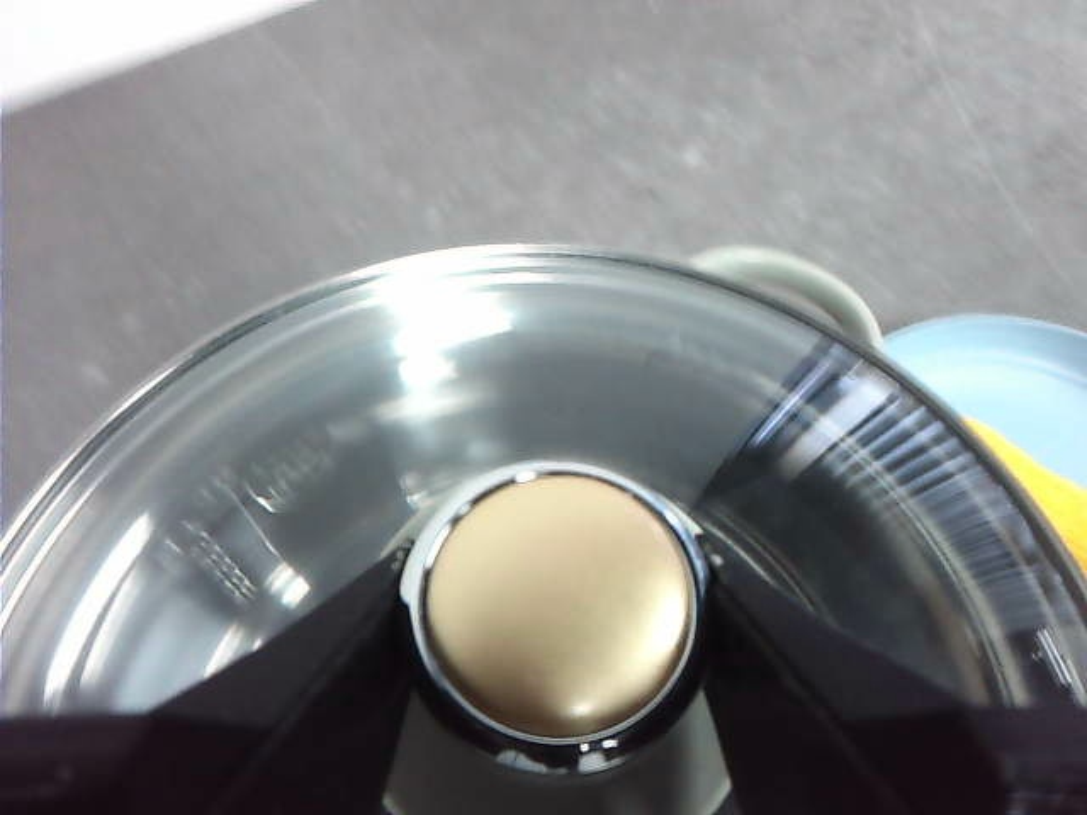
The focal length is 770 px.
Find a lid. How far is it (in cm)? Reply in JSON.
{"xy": [292, 454], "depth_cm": 17.8}
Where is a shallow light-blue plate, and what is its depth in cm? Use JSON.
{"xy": [1009, 372], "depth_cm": 36.5}
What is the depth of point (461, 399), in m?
0.19
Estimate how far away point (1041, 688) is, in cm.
15.8
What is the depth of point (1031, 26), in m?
0.53
